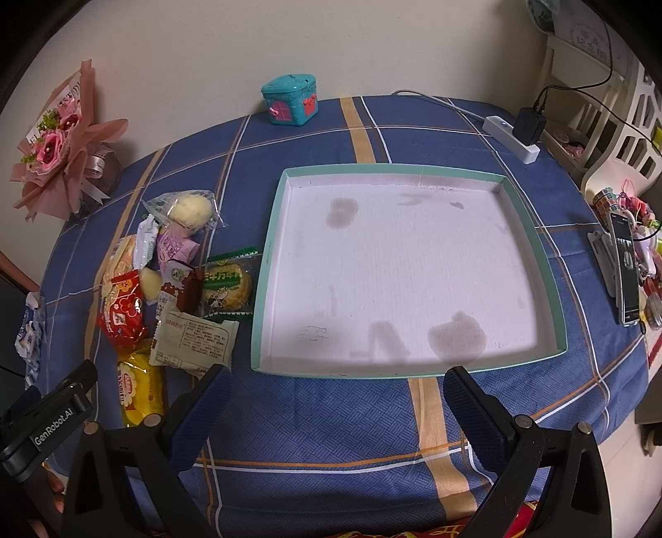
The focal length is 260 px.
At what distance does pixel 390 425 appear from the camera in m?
0.184

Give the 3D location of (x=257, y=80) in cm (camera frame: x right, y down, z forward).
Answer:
(-15.6, -42.2, 36.3)

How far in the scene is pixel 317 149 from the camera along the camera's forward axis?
1.106ft

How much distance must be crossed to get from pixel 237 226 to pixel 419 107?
0.414m

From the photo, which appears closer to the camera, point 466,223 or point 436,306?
point 436,306

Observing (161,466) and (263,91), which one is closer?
(161,466)

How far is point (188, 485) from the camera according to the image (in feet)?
0.535

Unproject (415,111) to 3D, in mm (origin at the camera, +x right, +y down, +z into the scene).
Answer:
(153, -343, 381)

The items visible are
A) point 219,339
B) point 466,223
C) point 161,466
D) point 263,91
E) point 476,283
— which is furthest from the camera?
point 263,91

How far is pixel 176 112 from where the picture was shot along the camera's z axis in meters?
0.373

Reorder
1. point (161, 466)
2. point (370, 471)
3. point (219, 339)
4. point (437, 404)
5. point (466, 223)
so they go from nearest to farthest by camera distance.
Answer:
point (161, 466) < point (370, 471) < point (437, 404) < point (219, 339) < point (466, 223)

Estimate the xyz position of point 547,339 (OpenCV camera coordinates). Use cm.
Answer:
(22.2, 5.1, 19.5)

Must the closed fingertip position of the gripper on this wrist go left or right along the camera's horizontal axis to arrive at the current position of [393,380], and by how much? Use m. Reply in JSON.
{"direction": "right", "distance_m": 0.047}

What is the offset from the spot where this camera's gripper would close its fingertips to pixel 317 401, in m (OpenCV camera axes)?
(-0.016, 0.056, 0.068)

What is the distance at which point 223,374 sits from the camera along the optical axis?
0.303 ft

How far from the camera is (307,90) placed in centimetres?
33.0

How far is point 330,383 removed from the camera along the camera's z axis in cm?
20.3

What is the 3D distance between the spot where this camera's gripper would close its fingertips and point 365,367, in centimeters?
8.5

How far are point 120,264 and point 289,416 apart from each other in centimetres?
28.7

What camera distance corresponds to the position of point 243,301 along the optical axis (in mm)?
230

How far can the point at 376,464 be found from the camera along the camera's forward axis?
170 millimetres

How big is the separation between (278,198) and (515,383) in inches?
12.08

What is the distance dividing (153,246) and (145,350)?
0.125 meters

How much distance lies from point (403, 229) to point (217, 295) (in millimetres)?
203

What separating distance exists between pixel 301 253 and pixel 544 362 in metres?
0.279

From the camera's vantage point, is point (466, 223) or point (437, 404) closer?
point (437, 404)

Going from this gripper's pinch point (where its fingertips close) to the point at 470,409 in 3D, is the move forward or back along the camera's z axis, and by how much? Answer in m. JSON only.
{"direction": "back", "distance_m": 0.053}
